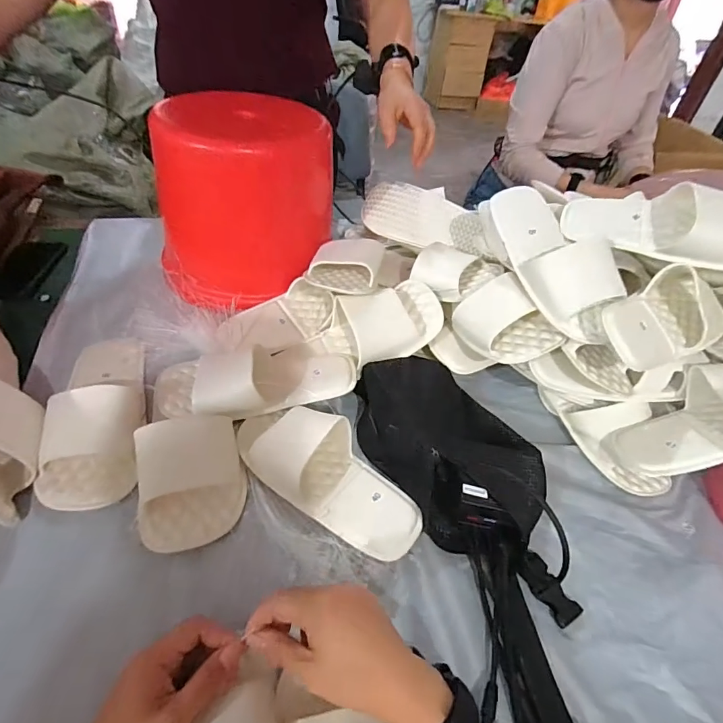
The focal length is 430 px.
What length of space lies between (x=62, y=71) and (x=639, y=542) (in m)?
2.508

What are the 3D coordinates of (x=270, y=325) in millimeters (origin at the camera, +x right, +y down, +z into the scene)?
(-132, -52, 617)

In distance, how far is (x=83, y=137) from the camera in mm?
1282

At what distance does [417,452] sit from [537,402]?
230 millimetres

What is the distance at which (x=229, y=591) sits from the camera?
38.9 centimetres

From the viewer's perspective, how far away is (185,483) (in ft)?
1.437

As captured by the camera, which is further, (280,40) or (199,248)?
(280,40)

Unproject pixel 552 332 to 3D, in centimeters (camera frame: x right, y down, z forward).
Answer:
(22.8, -3.5, 50.9)

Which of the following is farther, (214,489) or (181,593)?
(214,489)

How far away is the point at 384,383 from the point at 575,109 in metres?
0.937

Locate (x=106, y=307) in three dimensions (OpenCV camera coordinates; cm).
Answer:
(-37.9, -8.0, 63.6)

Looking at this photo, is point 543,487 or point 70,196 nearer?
point 543,487

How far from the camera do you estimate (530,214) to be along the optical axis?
0.546 m

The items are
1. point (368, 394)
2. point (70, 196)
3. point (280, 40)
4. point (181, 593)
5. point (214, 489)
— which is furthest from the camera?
point (70, 196)

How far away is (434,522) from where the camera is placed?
1.417 ft

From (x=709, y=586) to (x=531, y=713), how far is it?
0.241 meters

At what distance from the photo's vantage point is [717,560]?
1.478 ft

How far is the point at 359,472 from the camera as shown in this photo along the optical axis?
18.34 inches

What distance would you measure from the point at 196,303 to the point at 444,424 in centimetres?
39.7

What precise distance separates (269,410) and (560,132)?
1.027 m

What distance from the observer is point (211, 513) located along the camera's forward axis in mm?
424

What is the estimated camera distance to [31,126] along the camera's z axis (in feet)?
4.884

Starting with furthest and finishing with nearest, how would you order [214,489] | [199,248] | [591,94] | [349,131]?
[349,131]
[591,94]
[199,248]
[214,489]
